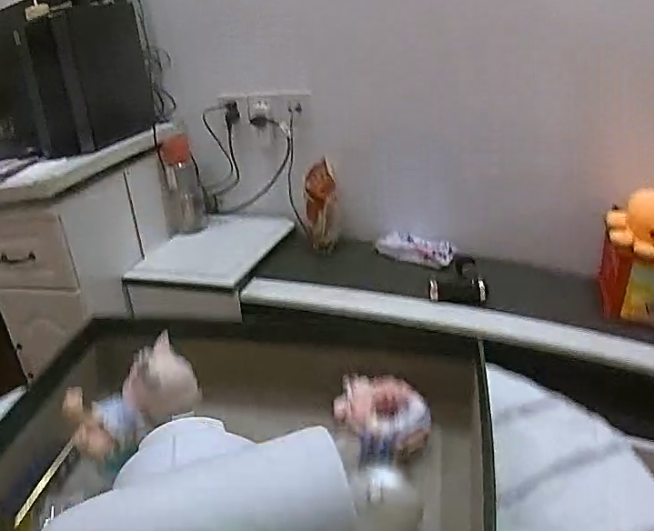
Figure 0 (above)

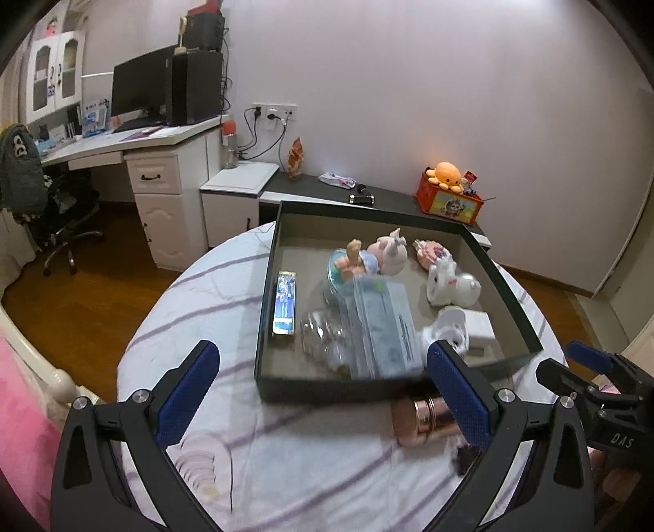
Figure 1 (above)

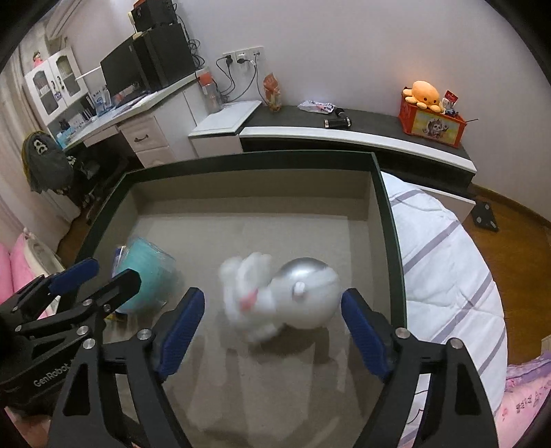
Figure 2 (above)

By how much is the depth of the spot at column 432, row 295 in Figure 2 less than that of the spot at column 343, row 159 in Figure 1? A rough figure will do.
45 in

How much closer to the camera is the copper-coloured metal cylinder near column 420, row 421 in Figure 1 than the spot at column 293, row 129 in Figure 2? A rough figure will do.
29 in

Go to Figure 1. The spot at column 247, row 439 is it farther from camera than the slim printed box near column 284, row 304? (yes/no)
no

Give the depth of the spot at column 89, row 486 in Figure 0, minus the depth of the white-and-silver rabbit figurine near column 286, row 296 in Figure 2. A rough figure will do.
8 in

